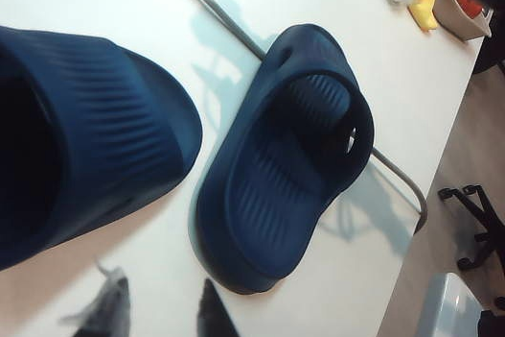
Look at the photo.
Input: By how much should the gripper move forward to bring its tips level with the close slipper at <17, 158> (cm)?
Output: 11.3 cm
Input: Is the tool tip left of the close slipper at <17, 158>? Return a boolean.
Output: false
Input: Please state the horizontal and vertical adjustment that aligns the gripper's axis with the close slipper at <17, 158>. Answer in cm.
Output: left by 8.5 cm, then down by 4.1 cm
